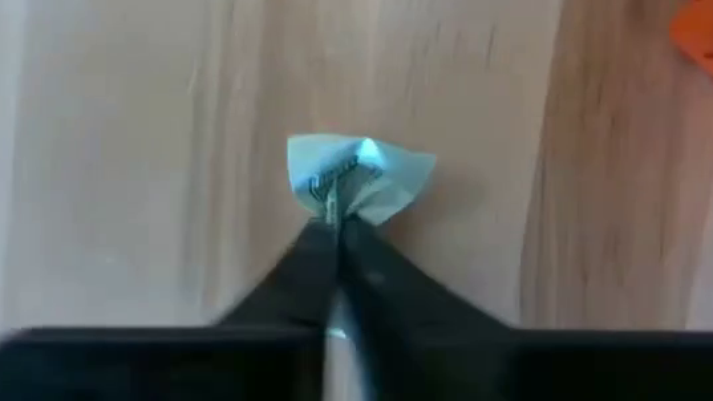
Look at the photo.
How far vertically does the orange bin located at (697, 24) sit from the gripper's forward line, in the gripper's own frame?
up by 5.3 centimetres
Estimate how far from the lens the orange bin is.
9.5 centimetres
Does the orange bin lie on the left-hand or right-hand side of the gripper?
right
